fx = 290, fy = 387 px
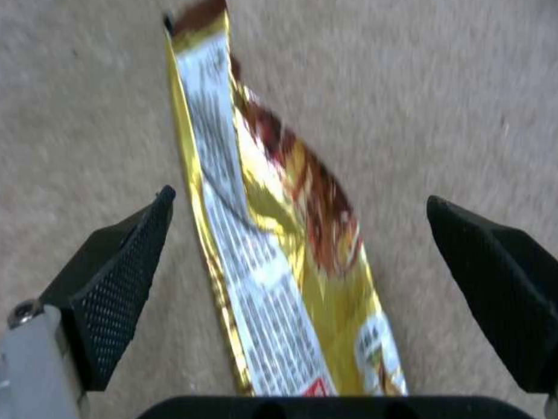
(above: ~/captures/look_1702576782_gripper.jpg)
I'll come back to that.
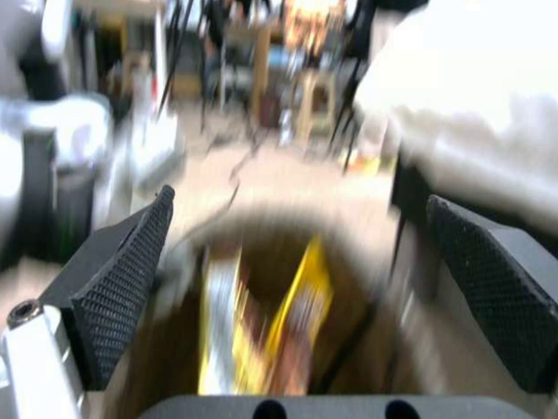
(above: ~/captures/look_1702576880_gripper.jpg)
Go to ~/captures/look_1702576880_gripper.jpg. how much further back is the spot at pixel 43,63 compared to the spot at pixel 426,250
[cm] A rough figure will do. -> approximately 61 cm
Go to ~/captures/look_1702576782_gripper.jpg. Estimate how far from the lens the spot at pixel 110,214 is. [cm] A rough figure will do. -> approximately 16 cm
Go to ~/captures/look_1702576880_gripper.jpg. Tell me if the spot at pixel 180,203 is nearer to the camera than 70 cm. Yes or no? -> no
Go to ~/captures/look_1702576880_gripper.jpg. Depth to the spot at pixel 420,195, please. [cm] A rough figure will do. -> approximately 66 cm
